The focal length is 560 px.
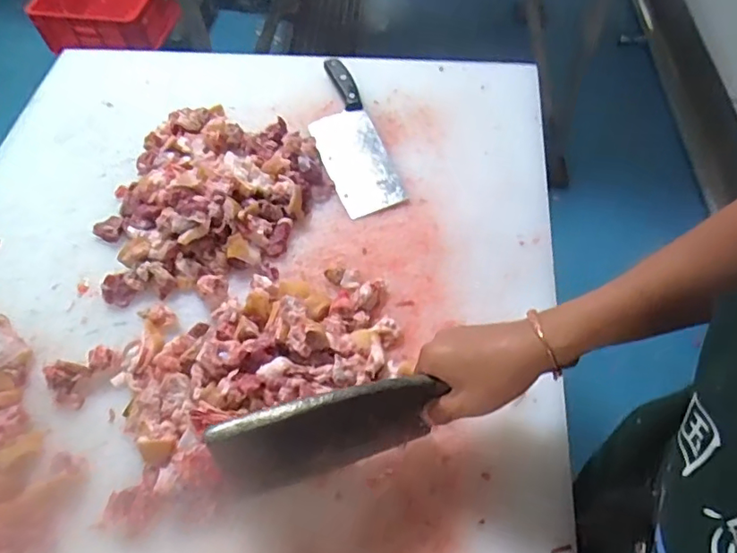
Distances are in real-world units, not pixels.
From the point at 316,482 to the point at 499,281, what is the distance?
31.0cm

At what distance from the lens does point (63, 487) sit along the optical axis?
0.527 m

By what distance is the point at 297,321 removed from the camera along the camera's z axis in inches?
23.10

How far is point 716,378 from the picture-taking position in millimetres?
262

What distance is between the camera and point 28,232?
71.5cm

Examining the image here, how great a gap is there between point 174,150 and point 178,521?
1.561ft

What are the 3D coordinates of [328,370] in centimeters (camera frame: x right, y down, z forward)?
(-4.0, 9.6, 56.4)

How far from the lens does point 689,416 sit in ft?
0.898

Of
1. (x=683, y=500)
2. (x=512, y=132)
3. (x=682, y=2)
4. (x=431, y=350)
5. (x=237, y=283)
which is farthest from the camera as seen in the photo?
(x=682, y=2)

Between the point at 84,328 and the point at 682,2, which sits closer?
the point at 84,328

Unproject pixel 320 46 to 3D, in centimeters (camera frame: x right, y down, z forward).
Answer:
(-18.5, -88.5, 214.2)

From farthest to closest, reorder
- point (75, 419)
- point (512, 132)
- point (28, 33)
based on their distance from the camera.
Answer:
point (28, 33) > point (512, 132) > point (75, 419)

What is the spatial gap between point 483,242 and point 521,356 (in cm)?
24.8

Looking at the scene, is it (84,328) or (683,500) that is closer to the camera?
(683,500)

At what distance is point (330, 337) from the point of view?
1.960ft

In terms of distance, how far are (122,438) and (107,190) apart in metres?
0.340

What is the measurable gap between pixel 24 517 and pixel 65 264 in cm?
29.9

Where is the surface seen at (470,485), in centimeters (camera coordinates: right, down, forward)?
(9.9, 20.3, 53.9)

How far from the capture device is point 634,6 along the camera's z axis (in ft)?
5.581

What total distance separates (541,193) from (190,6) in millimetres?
1055

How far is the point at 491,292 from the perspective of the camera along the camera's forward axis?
2.145 ft

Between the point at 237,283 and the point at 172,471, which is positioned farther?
the point at 237,283

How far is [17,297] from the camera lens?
658mm
